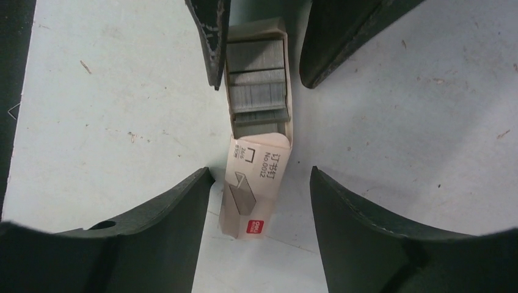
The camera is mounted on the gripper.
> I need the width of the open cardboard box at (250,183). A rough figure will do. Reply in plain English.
Close to 3 centimeters.
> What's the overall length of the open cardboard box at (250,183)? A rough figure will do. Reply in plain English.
Best guess, 11 centimeters.
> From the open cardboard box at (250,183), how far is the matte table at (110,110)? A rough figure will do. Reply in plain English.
I'd say 8 centimeters.
